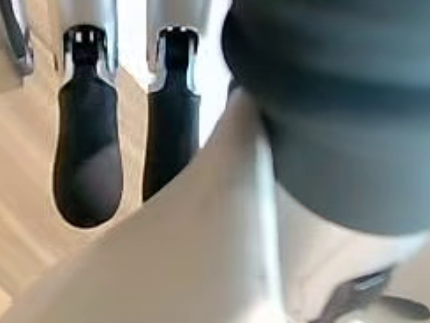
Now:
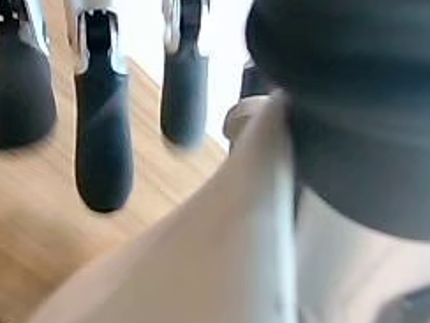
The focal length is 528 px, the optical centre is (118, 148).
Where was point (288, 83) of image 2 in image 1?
on the gripper
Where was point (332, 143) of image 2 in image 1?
on the gripper
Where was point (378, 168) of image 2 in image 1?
on the gripper
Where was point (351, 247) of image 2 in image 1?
on the gripper
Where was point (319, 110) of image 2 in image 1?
on the gripper
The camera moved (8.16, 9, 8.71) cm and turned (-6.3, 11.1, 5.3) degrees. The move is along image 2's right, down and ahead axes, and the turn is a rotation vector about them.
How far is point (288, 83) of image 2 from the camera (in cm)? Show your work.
Same point in image 1: it moves with the camera, so can't triangulate
Depth ~ 6.2 cm
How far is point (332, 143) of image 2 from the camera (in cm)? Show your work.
Same point in image 1: it moves with the camera, so can't triangulate
Depth ~ 6.3 cm
